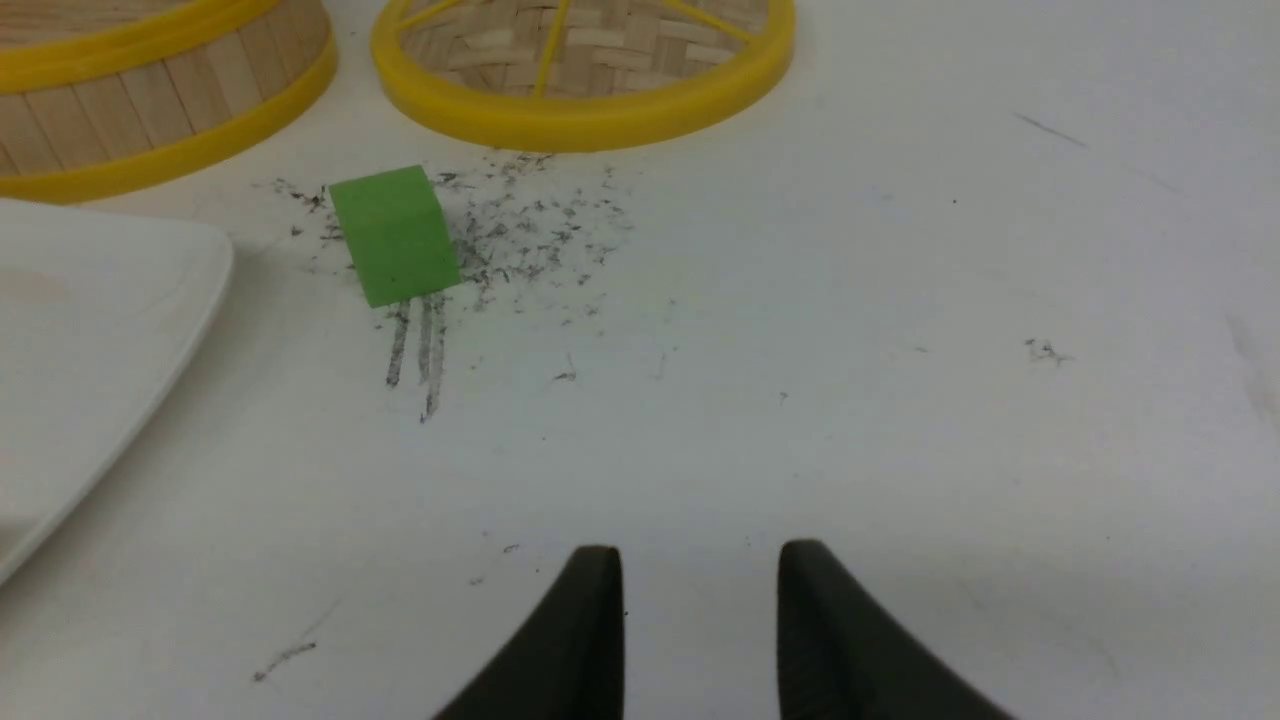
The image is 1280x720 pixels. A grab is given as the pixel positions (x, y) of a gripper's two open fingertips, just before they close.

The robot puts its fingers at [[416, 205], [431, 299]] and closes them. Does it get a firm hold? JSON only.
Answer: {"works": true}

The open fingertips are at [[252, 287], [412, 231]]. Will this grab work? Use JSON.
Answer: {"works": false, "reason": "finger_hits_object"}

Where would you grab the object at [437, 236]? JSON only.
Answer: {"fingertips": [[325, 274], [472, 234]]}

